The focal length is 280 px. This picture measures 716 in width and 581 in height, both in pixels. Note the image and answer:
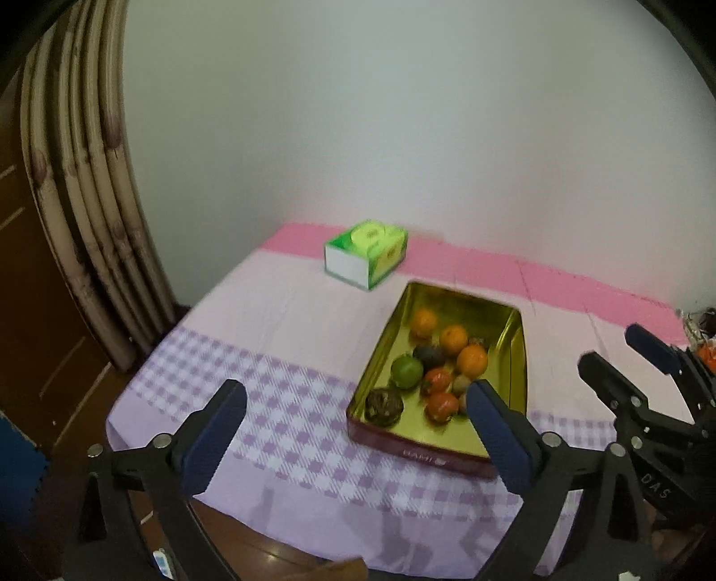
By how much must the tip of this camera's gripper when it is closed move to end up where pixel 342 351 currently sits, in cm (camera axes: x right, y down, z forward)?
(-1.7, 2.7, 22.1)

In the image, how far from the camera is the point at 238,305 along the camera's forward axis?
418 millimetres

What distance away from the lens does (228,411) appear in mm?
85

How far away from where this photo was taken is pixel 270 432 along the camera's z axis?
10.21 inches

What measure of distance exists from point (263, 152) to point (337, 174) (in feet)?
0.653

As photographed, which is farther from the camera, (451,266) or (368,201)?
(368,201)

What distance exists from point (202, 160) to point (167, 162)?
0.171m

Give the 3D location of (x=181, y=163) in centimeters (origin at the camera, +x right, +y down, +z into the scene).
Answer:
(-52.4, -42.3, 63.0)

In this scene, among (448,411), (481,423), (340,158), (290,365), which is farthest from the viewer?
(340,158)

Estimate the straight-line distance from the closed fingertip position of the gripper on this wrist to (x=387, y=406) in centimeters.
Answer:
15.4

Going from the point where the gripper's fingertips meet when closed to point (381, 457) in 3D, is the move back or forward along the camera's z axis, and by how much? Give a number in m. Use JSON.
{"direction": "forward", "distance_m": 0.113}

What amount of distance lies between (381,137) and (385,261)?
266 mm

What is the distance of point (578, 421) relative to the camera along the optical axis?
0.246m

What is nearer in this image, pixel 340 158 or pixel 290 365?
pixel 290 365

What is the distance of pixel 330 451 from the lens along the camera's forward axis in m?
0.248

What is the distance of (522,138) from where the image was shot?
0.395 metres

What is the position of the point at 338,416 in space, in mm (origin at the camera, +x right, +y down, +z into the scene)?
(-18, 122, 279)

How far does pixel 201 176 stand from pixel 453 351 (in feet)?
2.556

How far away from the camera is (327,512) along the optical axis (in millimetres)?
198

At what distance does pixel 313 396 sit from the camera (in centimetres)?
29.7

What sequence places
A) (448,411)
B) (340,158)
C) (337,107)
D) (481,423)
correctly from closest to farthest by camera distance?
1. (481,423)
2. (448,411)
3. (337,107)
4. (340,158)

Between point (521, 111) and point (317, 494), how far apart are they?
0.667 m

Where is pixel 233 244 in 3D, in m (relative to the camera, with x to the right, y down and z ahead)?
(-0.372, -0.180, 0.770)

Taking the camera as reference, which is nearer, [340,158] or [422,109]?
[422,109]

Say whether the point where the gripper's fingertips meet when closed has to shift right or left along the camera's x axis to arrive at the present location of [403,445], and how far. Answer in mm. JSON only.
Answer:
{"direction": "right", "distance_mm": 43}

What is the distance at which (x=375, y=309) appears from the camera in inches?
16.43

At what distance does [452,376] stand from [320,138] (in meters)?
0.527
